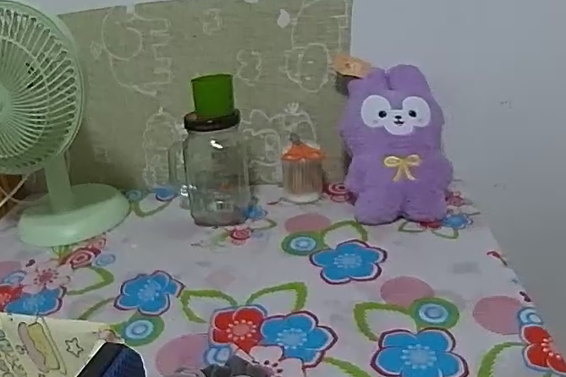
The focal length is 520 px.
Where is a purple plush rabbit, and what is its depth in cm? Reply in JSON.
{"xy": [400, 172], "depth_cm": 64.2}
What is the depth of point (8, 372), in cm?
31.4
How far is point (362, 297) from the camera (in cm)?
51.0
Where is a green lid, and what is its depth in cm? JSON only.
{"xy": [212, 91], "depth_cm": 59.9}
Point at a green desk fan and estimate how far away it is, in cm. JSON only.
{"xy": [6, 76], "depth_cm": 46.4}
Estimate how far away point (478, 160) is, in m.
0.80
